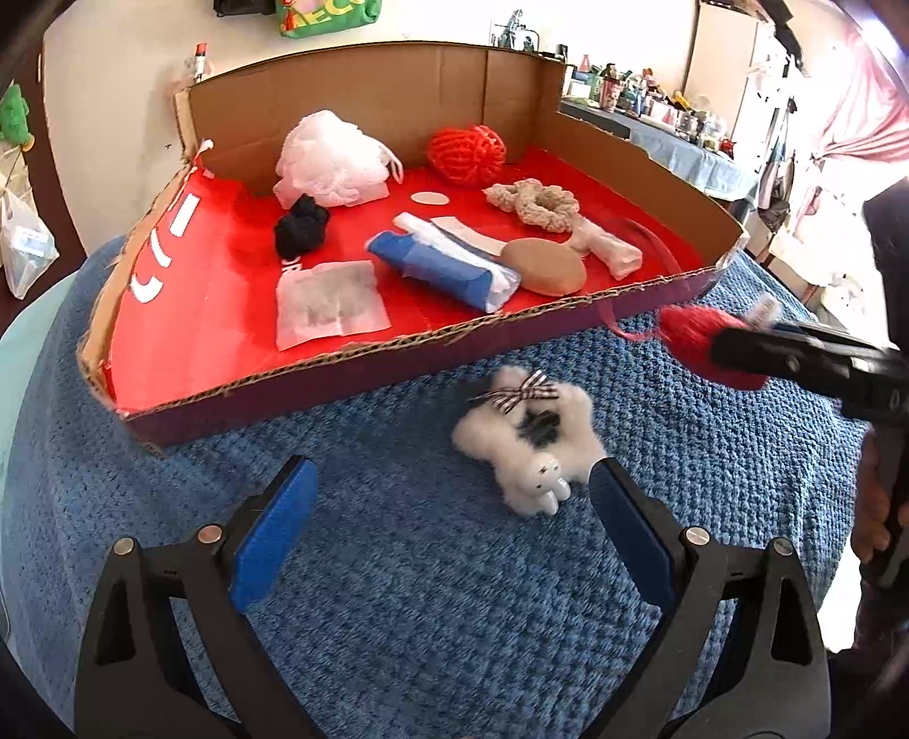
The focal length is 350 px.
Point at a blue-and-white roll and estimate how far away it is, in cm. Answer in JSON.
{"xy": [443, 268], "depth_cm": 16.9}
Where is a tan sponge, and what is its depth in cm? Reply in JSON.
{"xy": [545, 268], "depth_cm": 19.6}
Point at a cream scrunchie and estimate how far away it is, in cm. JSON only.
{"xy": [534, 198], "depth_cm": 24.2}
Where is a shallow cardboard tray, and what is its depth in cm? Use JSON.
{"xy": [397, 340], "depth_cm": 11.4}
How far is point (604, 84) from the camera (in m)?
0.923
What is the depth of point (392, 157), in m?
0.252
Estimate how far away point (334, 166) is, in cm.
22.1
